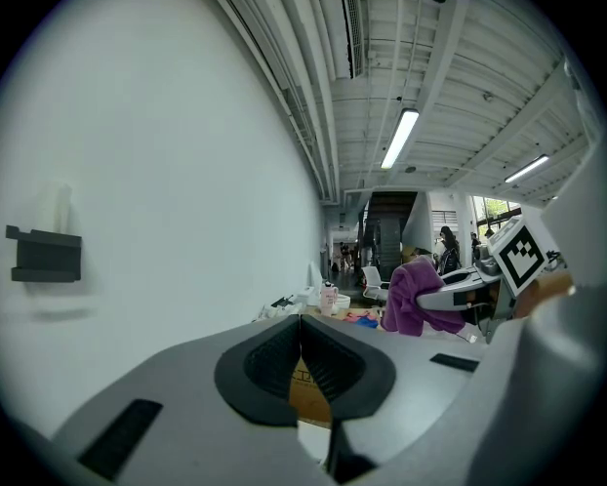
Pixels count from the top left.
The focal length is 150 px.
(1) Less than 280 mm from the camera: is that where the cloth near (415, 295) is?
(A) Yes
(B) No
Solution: A
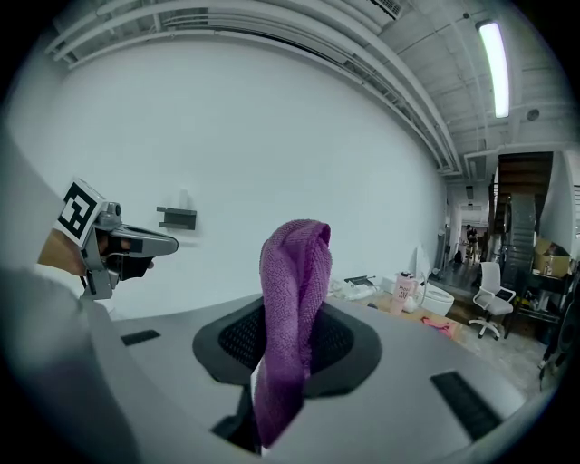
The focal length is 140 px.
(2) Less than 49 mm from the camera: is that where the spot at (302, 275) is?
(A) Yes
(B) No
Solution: B
